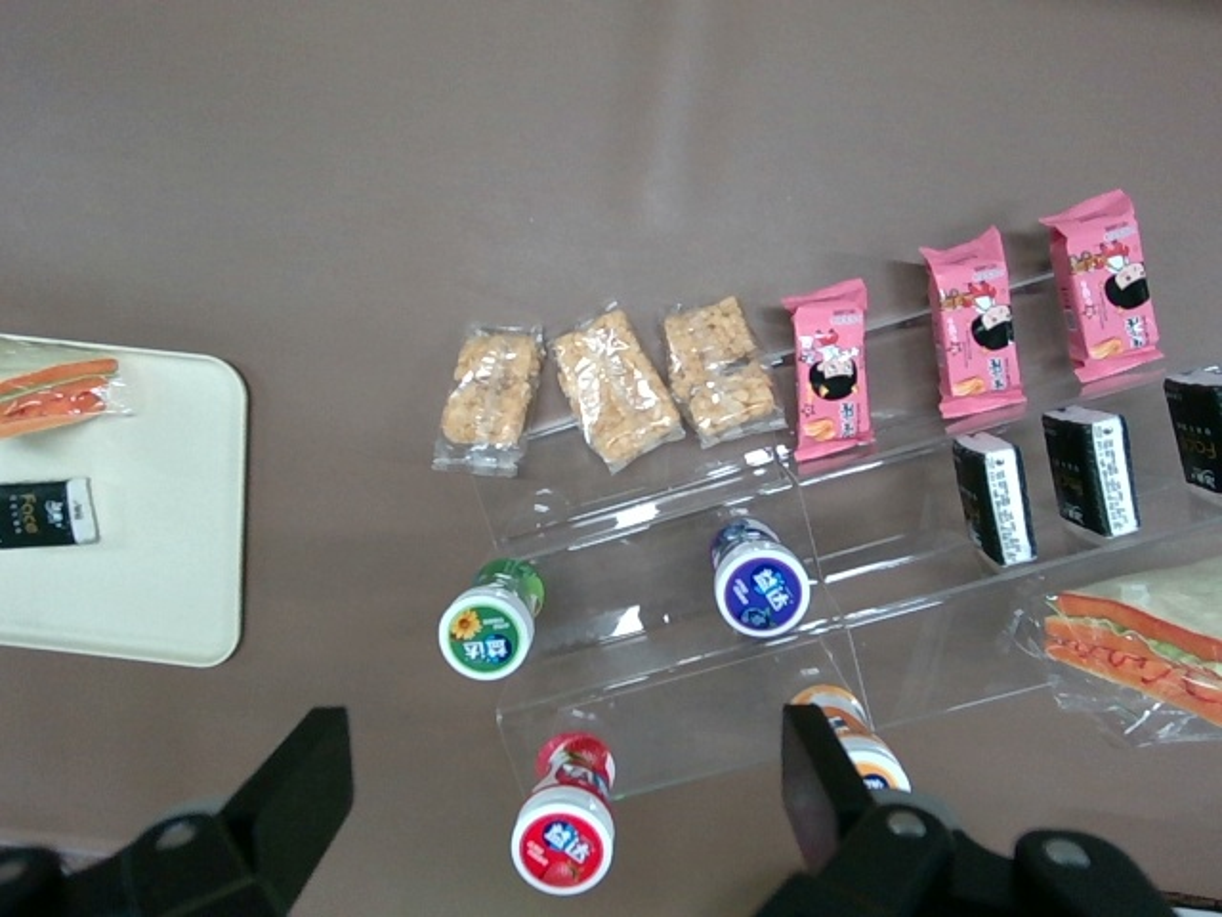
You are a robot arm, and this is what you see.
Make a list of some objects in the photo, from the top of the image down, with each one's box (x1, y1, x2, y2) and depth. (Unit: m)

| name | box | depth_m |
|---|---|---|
| pink snack packet | [1041, 189, 1163, 382] | 0.501 |
| pink snack packet | [920, 227, 1025, 418] | 0.507 |
| clear plastic tray | [477, 277, 1222, 797] | 0.612 |
| pink snack packet | [783, 279, 874, 462] | 0.508 |
| cracker packet | [663, 296, 785, 447] | 0.535 |
| cracker packet | [552, 306, 685, 474] | 0.546 |
| cracker packet | [433, 323, 544, 478] | 0.556 |
| white tray | [0, 346, 246, 667] | 0.620 |
| black snack box | [1043, 405, 1140, 537] | 0.440 |
| black snack box | [953, 434, 1037, 565] | 0.440 |
| black snack box | [0, 478, 97, 550] | 0.589 |
| wrapped sandwich | [1044, 558, 1222, 726] | 0.397 |
| white bottle blue label | [724, 558, 806, 634] | 0.436 |
| white bottle green label | [449, 602, 521, 674] | 0.442 |
| white bottle red cap | [512, 785, 615, 896] | 0.390 |

